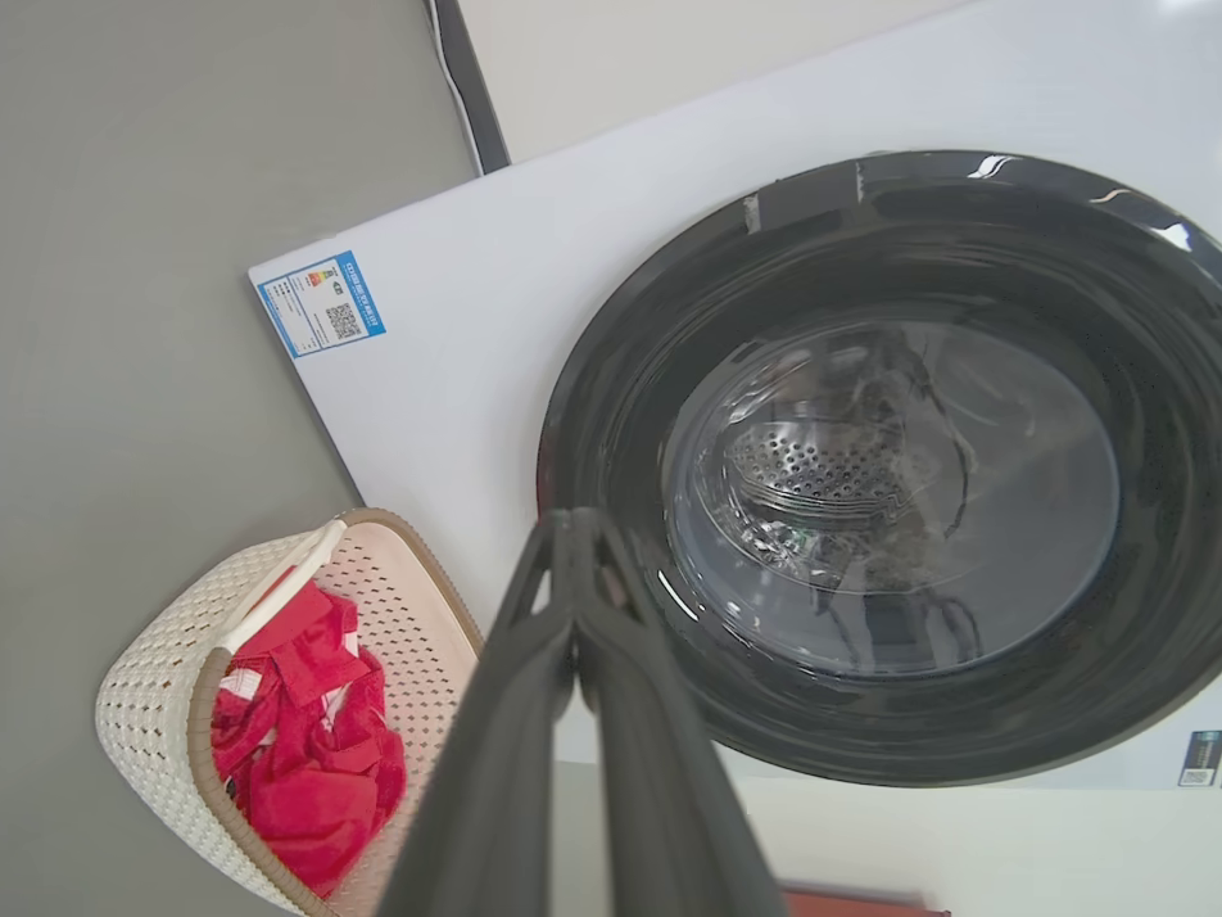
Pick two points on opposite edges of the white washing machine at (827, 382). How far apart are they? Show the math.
Real size ≈ 55.1 cm
Edge pixels: (827, 55), (827, 777)
Size in pixels = 777 - 55 = 722 px
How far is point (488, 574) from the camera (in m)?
0.67
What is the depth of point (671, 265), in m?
0.44
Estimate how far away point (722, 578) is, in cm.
59.4
